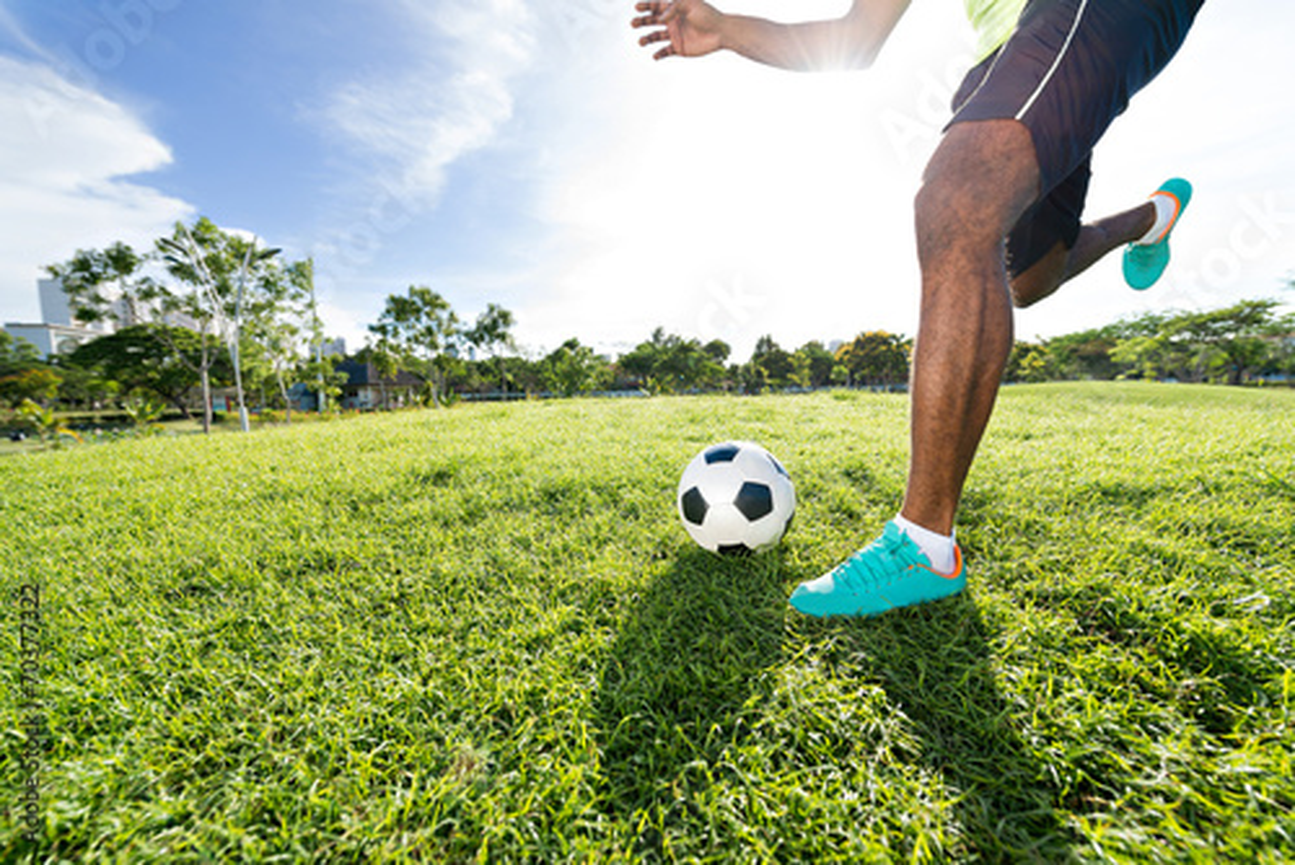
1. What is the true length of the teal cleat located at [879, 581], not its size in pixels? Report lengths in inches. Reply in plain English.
In the real world, the longest dimension of the teal cleat located at [879, 581] is about 10.7 inches.
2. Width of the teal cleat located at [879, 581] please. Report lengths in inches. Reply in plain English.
The breadth of the teal cleat located at [879, 581] is about 4.1 inches.
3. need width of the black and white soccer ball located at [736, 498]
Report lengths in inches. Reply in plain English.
The width of the black and white soccer ball located at [736, 498] is 8.7 inches.
